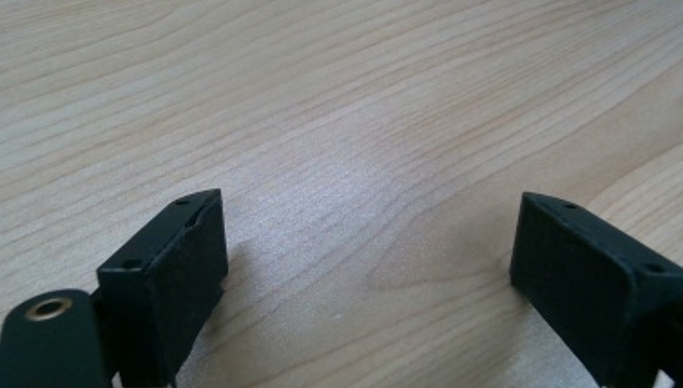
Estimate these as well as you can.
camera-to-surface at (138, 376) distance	0.065m
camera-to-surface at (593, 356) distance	0.069m
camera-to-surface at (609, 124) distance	0.130m
